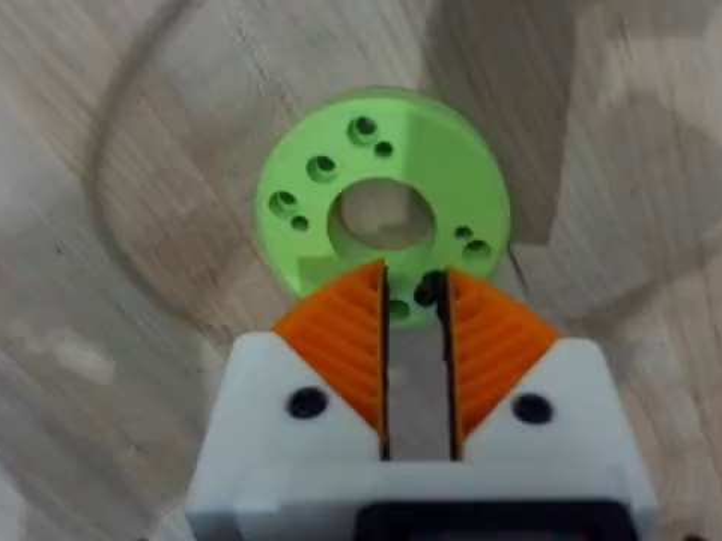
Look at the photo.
i need the depth for the small dark screw at (429, 286)
Approx. 20 cm
i need the depth for the green disc at (378, 190)
Approx. 19 cm
i need the depth for the surface at (600, 257)
Approx. 21 cm
i need the depth for the surface at (473, 169)
Approx. 18 cm
i need the depth for the surface at (474, 114)
Approx. 19 cm
i need the depth for the surface at (354, 235)
Approx. 20 cm
What distance separates the surface at (543, 217) from the camera?
Approx. 20 cm
